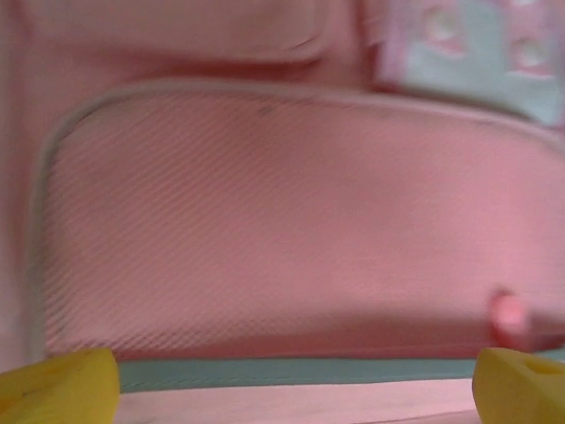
range to point [477, 99] - 184 mm
distance between point [497, 210] and point [72, 8] - 177 mm
point [166, 188] range from camera - 129 mm
point-to-point distance point [334, 196]–point [431, 239] - 47 mm
point [72, 8] depth - 134 mm
